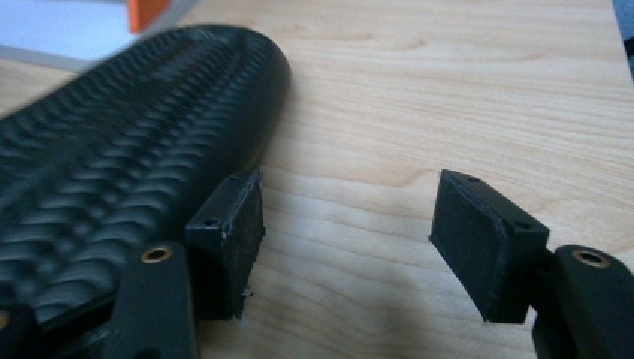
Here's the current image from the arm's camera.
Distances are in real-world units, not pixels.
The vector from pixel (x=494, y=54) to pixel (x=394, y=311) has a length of 16.5 centimetres.
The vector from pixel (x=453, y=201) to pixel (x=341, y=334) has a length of 6.2 centimetres.
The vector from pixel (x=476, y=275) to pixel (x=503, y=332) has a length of 5.2 centimetres.
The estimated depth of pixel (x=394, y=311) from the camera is 11.7 centimetres.
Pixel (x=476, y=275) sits 7.7 centimetres from the camera.
